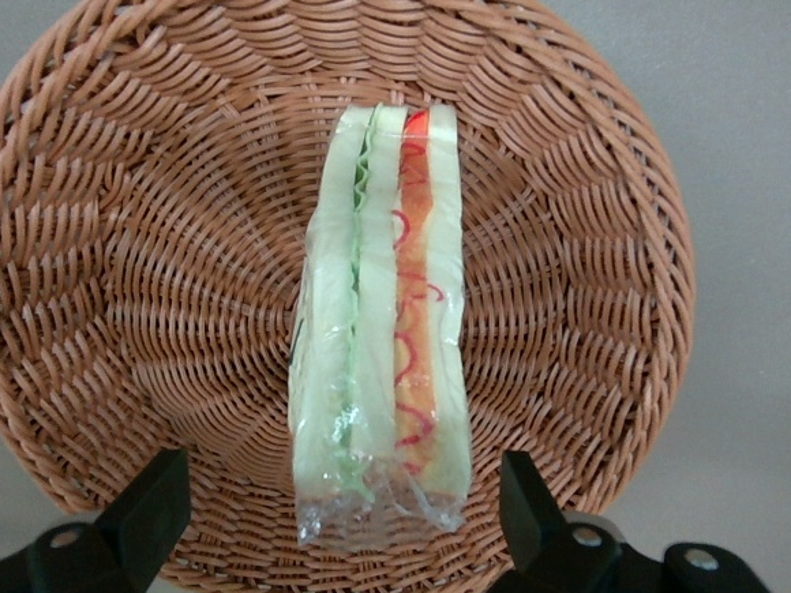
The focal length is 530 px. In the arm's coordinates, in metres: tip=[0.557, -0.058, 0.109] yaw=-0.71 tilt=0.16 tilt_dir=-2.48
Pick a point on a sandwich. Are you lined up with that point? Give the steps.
Sandwich: pixel (382, 322)
Where the gripper would land: (349, 458)
Offset right in the image ≈ 0.011 m
Offset up in the image ≈ 0.042 m
Image right, in the arm's axes = (cos(yaw), sin(yaw)) = (cos(-0.71), sin(-0.71)) = (0.758, -0.652)
Image up, in the arm's axes = (-sin(yaw), cos(yaw)) = (0.652, 0.758)
Move = offset right × image right + offset up × image up = 0.011 × (0.758, -0.652) + 0.042 × (0.652, 0.758) = (0.036, 0.025) m
Goal = tip + move = (0.557, -0.058) + (0.036, 0.025) = (0.593, -0.033) m
Distance to move = √(0.036² + 0.025²) = 0.044 m
Lined up (within 0.02 m)? 0.044 ≥ 0.02, so no
